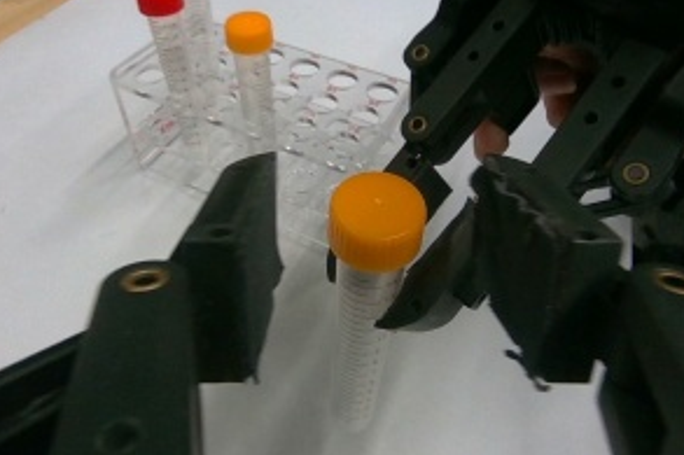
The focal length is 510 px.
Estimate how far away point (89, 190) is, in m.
0.314
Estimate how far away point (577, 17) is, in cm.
13.4
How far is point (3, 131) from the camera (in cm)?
34.9
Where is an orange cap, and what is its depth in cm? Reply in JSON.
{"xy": [377, 213], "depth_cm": 10.7}
